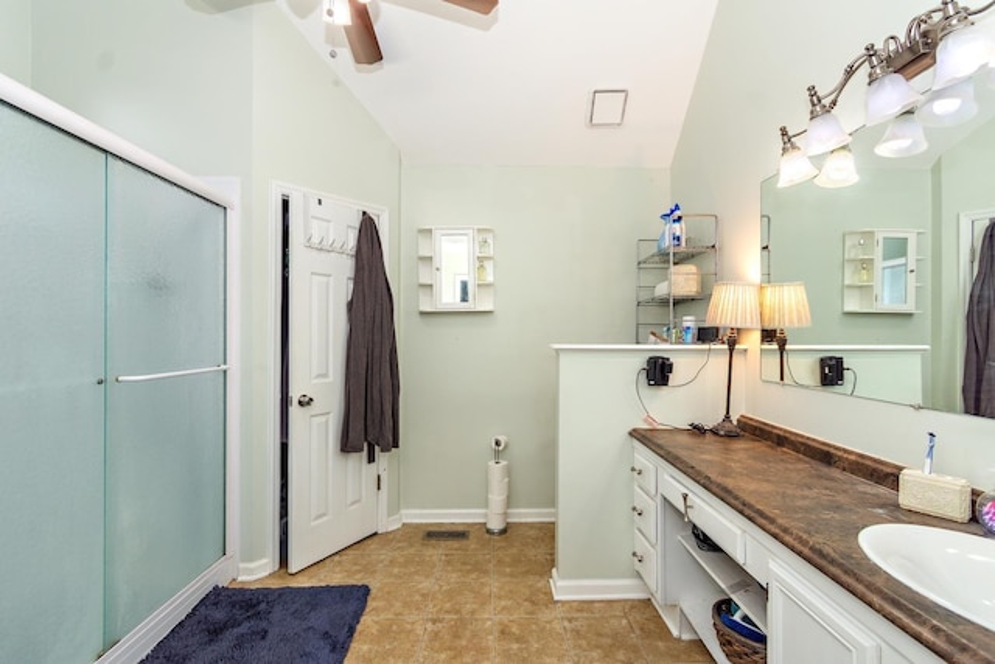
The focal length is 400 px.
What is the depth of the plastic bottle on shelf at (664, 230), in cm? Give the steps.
Edge pixels: (666, 212), (663, 251)
Actual size: about 23.2 cm
Size in pixels = sqrt((666 - 663)^2 + (251 - 212)^2) = 39 px
Depth = focal length * actual size / size in pixels = 400 * 23.2 / 39 = 237.9 cm
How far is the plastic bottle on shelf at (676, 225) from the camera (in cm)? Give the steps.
Edge pixels: (676, 202), (677, 247)
Actual size: about 26.1 cm
Size in pixels = sqrt((677 - 676)^2 + (247 - 202)^2) = 45 px
Depth = focal length * actual size / size in pixels = 400 * 26.1 / 45 = 232.0 cm
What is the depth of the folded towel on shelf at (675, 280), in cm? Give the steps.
Edge pixels: (654, 286), (701, 286)
Actual size: about 28.4 cm
Size in pixels = 701 - 654 = 47 px
Depth = focal length * actual size / size in pixels = 400 * 28.4 / 47 = 241.7 cm
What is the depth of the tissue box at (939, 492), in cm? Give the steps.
Edge pixels: (898, 489), (971, 503)
Actual size: about 18.8 cm
Size in pixels = sqrt((971 - 898)^2 + (503 - 489)^2) = 74 px
Depth = focal length * actual size / size in pixels = 400 * 18.8 / 74 = 101.6 cm
